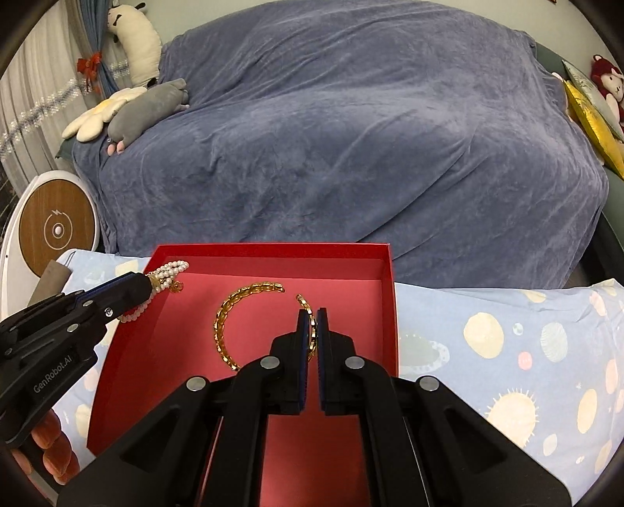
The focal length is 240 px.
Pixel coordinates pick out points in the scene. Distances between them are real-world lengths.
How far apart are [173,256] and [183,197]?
57.6 cm

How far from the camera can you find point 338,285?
0.223 m

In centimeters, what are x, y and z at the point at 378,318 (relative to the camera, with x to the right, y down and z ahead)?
(5.7, 5.6, 19.6)

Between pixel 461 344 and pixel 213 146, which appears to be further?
pixel 213 146

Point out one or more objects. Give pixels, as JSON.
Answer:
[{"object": "chain bracelet", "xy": [219, 323]}]

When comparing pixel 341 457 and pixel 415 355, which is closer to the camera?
pixel 341 457

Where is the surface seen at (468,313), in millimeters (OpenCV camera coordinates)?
(148, 57, 188)

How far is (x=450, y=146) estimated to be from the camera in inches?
18.50

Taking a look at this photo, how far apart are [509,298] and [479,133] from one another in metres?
0.506

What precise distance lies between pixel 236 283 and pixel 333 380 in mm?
188

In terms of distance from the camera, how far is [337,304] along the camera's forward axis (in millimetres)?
212

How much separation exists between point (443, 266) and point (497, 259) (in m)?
0.186

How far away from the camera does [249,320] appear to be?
212mm

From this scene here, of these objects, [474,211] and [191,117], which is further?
[191,117]

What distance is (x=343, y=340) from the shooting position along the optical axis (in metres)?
0.097

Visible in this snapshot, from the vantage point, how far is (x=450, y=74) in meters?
0.596

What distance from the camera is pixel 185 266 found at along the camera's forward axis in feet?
0.530

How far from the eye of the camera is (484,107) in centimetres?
51.7
